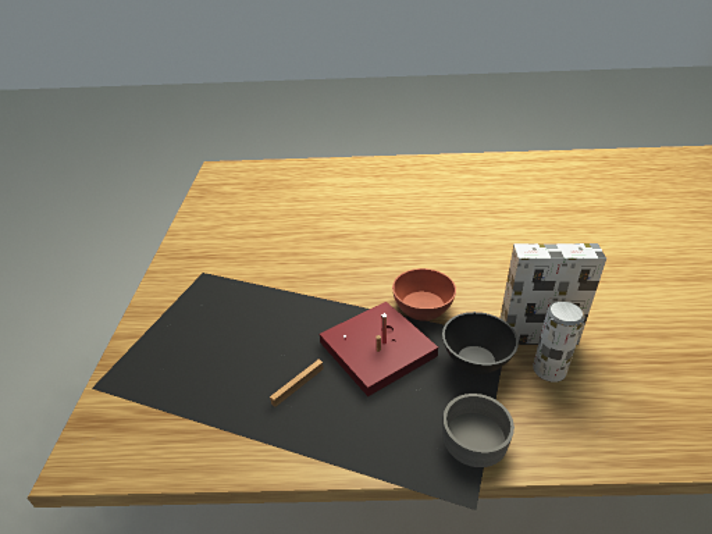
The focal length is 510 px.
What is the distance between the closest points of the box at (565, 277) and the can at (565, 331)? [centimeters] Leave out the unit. 3.3
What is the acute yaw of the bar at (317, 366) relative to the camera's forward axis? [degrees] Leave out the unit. 45
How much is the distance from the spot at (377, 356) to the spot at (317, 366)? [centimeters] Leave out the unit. 10.1
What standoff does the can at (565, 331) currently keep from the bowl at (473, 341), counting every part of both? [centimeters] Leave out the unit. 3.2
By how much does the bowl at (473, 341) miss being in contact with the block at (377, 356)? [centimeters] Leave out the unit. 1.7
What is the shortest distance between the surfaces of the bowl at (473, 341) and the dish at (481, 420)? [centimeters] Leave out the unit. 4.5
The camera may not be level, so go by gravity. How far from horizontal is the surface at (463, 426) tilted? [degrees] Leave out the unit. 0
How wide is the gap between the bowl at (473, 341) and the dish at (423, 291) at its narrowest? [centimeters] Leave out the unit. 4.5
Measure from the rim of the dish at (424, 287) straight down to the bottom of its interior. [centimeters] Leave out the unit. 4.3
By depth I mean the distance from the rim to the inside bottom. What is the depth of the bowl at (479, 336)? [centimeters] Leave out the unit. 5.3
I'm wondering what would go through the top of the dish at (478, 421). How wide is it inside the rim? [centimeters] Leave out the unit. 8.9
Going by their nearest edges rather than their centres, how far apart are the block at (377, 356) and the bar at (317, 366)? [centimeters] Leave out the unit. 2.8
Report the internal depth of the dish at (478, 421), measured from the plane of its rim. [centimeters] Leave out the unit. 3.7
